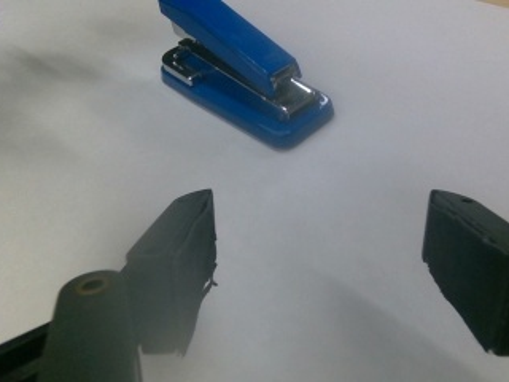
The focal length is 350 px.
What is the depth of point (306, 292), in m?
0.144
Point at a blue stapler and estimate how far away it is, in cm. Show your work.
Location: (226, 67)
Edges: (207, 107), (263, 35)
Size in pixels = sqrt((263 - 207)^2 + (107 - 35)^2) = 91 px
Physical size: about 5.6 cm
Distance from the camera = focal length * physical size / size in pixels = 350 * 5.6 / 91 = 21.5 cm
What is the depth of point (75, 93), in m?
0.257
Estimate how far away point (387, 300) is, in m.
0.139
